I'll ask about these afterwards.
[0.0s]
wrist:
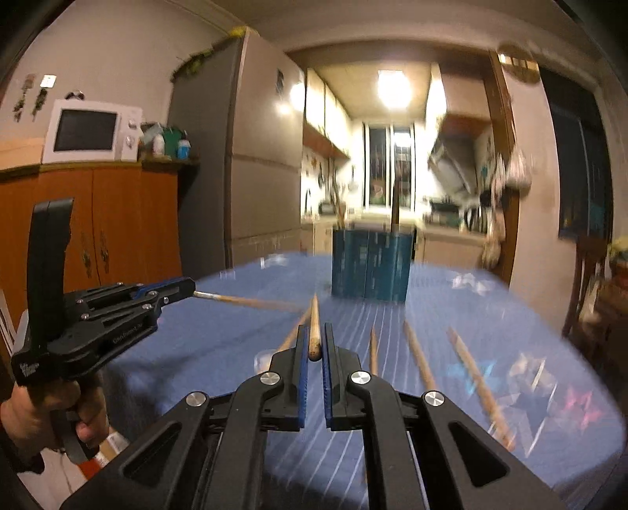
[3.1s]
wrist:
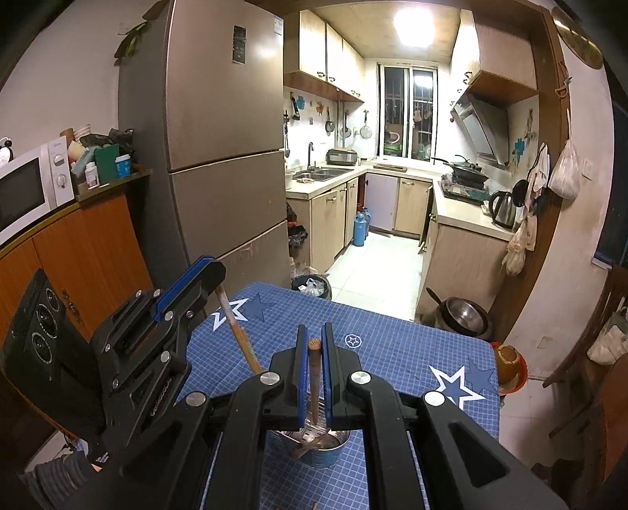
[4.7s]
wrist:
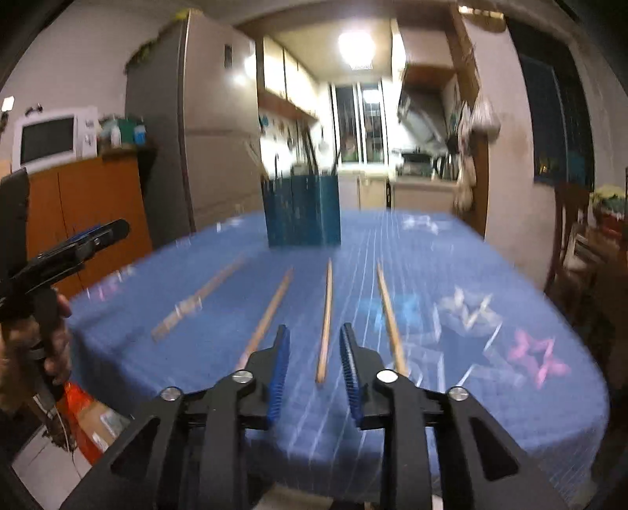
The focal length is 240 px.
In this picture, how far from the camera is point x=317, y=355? Roughly 0.188 m.
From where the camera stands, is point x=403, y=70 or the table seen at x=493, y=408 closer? Going with the table seen at x=493, y=408.
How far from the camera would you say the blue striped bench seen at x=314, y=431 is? It's roughly 0.121 m from the lens.
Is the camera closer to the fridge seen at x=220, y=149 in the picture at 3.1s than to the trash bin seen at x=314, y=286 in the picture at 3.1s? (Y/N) Y.
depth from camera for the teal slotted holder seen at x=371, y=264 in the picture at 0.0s It's about 0.418 m away.
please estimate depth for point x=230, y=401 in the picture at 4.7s Maybe 0.063 m.
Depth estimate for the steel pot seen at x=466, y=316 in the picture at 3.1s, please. Around 1.228 m.
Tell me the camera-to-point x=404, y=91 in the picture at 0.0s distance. 2.072 m or so.
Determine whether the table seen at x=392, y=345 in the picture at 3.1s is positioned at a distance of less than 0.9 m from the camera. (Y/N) Y.
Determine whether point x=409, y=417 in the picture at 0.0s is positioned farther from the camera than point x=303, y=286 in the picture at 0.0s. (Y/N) N.
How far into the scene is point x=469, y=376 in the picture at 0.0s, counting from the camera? 0.210 m or so.
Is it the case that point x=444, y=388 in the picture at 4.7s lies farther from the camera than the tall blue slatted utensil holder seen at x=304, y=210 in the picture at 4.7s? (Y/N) N.
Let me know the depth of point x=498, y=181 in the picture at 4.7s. Depth: 1.012 m.
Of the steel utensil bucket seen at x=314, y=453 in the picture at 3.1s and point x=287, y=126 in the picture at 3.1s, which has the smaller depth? Pretty sure it's the steel utensil bucket seen at x=314, y=453 in the picture at 3.1s.
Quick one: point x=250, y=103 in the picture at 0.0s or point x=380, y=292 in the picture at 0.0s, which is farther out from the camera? Point x=250, y=103 in the picture at 0.0s, by depth.
